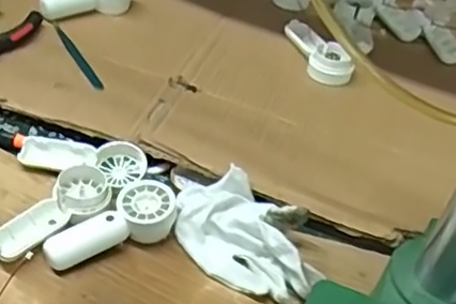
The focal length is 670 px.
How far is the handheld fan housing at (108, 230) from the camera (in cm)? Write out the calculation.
Edges: (42, 244), (176, 203)
Real size ≈ 11.1 cm
Apparent size = sqrt((176 - 42)^2 + (244 - 203)^2) = 140 px
Distance from the camera = focal length * real size / apparent size = 670 * 11.1 / 140 = 53.1 cm
